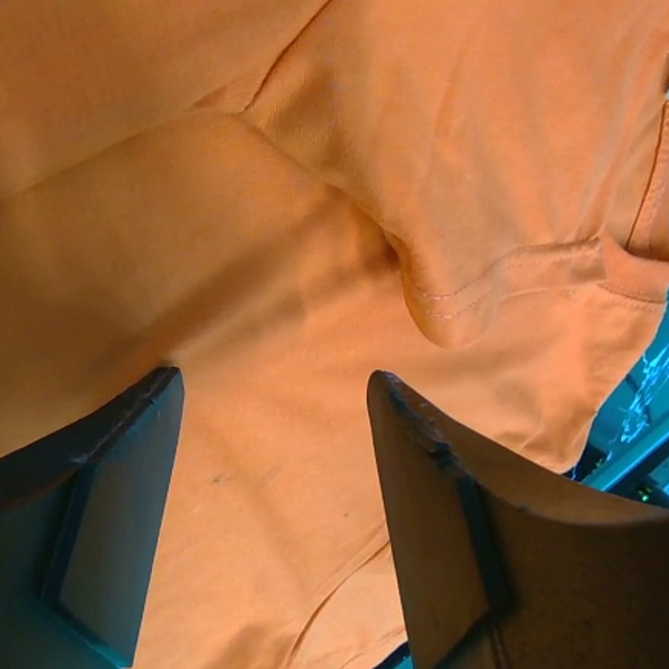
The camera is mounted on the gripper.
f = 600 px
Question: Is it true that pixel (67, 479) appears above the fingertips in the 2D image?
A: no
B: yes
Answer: A: no

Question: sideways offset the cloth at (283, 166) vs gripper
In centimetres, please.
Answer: 0.3 centimeters to the right

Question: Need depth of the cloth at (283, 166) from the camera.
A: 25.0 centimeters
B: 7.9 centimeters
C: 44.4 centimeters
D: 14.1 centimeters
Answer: D: 14.1 centimeters

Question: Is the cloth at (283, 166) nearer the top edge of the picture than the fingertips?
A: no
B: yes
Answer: B: yes

